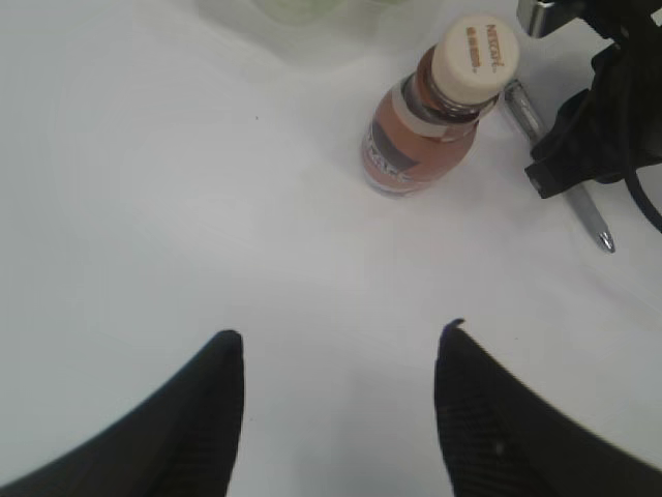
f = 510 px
Next, the distance between the surface at (73, 82) and the coffee bottle at pixel (429, 124). Measure in inches.
The vector from the surface at (73, 82) to the coffee bottle at pixel (429, 124) has a length of 10.1 inches.

What's the depth to the surface at (127, 83), in inches?
The surface at (127, 83) appears at a camera distance of 14.0 inches.

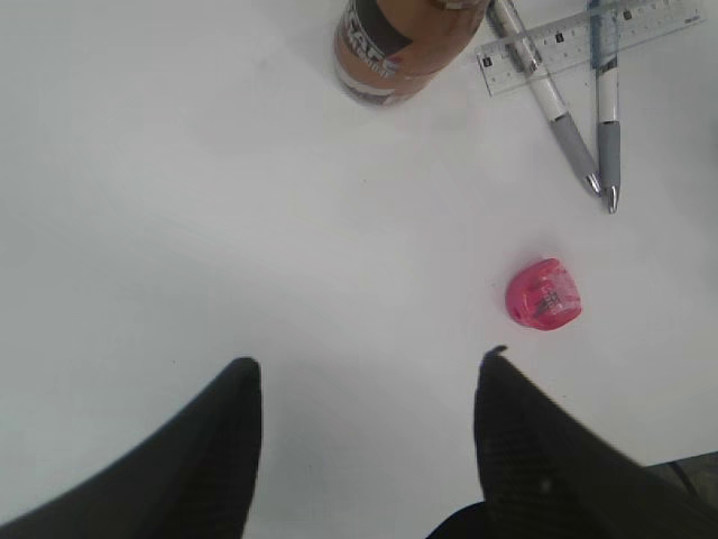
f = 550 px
Next, the distance between the surface at (657, 279) and the sharpener at pixel (544, 294). Measure in inches.
The vector from the surface at (657, 279) to the sharpener at pixel (544, 294) has a length of 3.6 inches.

What's the depth to the sharpener at pixel (544, 294), in inches?
The sharpener at pixel (544, 294) appears at a camera distance of 12.8 inches.

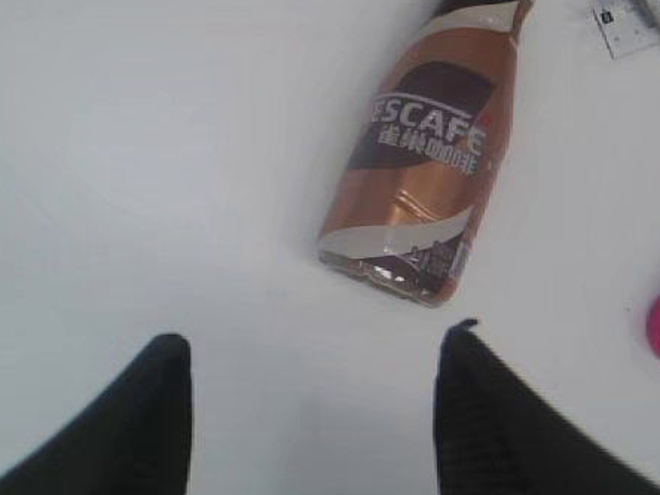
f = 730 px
Next, the distance between the bottle at pixel (437, 152) and the surface at (528, 189). Measure in inches.
The vector from the bottle at pixel (437, 152) to the surface at (528, 189) has a length of 3.2 inches.

What's the depth to the bottle at pixel (437, 152), in inches?
The bottle at pixel (437, 152) appears at a camera distance of 10.5 inches.

